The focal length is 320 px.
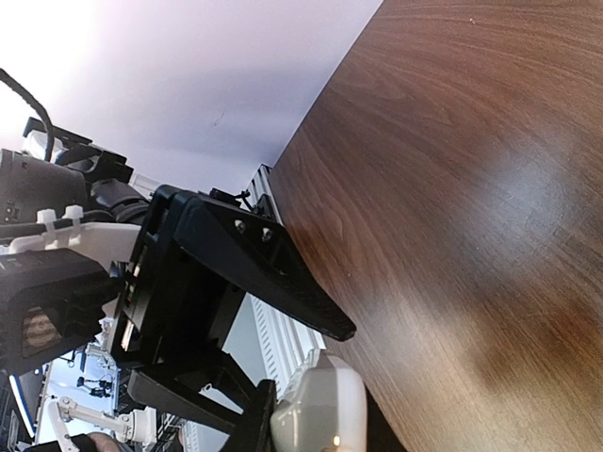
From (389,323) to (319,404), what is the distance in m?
0.252

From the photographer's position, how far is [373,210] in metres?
0.362

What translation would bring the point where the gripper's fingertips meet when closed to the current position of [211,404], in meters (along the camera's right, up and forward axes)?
(-0.045, -0.028, 0.034)

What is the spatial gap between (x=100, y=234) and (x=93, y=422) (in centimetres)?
98.2

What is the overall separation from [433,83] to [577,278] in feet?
0.894

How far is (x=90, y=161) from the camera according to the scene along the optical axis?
0.216 m

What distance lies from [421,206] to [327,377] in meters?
0.269

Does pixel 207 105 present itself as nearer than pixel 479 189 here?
No

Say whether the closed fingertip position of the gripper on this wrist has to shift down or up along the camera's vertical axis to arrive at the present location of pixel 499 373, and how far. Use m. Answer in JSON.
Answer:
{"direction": "down", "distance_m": 0.053}

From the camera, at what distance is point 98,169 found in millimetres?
208

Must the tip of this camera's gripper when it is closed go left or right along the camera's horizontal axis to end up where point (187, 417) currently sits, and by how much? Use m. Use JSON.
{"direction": "left", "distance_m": 0.056}

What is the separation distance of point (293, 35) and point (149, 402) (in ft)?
2.055

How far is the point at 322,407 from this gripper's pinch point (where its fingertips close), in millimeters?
40

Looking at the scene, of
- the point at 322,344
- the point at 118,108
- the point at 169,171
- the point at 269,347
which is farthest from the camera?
the point at 169,171

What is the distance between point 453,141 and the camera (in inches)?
11.43

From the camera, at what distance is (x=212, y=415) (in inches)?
4.70

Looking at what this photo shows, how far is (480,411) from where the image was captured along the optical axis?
183 mm

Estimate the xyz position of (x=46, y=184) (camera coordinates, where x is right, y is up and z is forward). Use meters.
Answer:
(-0.142, 0.022, 0.134)

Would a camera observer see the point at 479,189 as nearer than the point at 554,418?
No

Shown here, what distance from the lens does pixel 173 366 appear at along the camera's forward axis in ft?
0.461

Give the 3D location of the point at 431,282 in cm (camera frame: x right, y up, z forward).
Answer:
(11.1, -5.2, 26.5)

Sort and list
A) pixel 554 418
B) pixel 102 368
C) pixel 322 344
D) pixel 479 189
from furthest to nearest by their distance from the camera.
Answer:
1. pixel 102 368
2. pixel 322 344
3. pixel 479 189
4. pixel 554 418

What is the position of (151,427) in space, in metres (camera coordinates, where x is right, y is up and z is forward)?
(-0.473, -0.620, 0.762)

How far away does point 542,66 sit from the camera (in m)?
0.215

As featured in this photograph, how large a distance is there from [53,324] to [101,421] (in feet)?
3.229

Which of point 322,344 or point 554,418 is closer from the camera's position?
point 554,418

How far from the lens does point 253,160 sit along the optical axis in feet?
2.304
